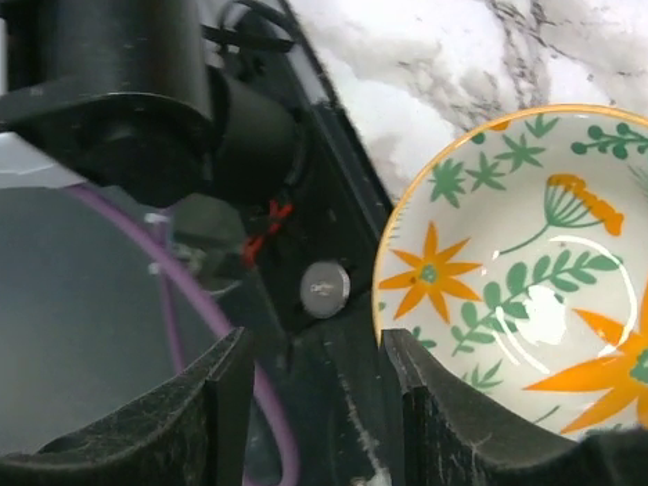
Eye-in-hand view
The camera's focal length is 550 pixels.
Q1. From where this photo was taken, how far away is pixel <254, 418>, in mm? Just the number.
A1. 305

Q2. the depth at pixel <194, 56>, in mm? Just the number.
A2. 218

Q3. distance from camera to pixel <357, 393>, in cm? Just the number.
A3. 26.7

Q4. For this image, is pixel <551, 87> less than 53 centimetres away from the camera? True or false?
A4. True

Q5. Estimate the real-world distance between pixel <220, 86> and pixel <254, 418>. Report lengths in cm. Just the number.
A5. 17.8

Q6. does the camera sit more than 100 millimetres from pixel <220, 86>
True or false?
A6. True

